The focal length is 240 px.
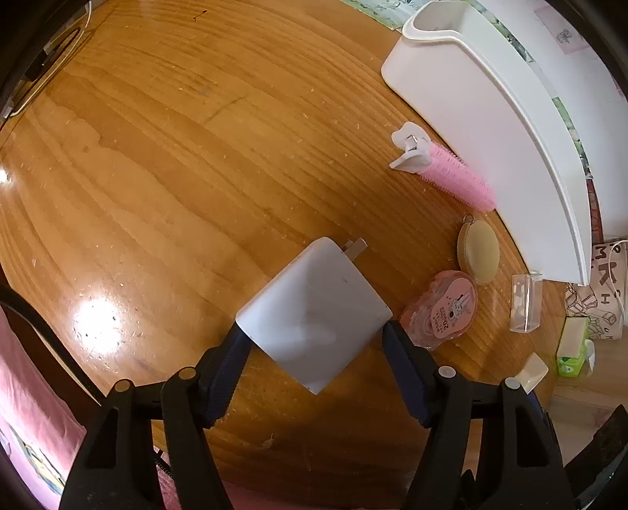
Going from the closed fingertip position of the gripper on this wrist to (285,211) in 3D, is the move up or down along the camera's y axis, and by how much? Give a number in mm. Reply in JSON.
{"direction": "up", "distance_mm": 63}

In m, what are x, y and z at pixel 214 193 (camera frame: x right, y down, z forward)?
(-0.054, -0.037, 0.119)

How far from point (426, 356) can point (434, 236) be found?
10.2 centimetres

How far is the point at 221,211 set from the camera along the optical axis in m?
0.120

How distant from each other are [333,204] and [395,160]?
0.170 ft

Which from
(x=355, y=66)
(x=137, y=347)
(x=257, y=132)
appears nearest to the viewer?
(x=137, y=347)

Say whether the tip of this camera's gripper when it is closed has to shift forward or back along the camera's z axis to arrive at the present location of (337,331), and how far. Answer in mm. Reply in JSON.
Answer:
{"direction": "back", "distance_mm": 23}

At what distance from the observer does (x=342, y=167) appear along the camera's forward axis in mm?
140

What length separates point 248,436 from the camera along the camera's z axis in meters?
0.117

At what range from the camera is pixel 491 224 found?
0.183 meters

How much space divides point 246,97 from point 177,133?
0.163 ft

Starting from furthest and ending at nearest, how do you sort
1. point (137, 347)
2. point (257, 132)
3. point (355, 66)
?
point (355, 66)
point (257, 132)
point (137, 347)

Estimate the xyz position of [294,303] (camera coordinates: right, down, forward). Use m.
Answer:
(-0.009, 0.018, 0.103)

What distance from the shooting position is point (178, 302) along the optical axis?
111 mm

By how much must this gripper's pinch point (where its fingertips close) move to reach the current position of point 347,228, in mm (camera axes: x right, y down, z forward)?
(19, -54, 9)

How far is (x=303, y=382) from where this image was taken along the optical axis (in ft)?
0.350

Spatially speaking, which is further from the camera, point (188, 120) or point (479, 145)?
point (479, 145)

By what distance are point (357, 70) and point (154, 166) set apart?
16.9 centimetres

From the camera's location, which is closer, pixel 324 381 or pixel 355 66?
pixel 324 381

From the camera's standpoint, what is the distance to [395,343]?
3.83 inches

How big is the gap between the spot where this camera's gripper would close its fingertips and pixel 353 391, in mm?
54

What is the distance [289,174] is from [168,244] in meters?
0.078

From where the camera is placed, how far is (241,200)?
0.123 metres

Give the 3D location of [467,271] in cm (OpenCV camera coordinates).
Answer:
(11.3, 0.7, 15.3)

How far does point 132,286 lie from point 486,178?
27.0cm

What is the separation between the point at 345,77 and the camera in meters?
0.146

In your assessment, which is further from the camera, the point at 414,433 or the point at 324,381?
the point at 414,433
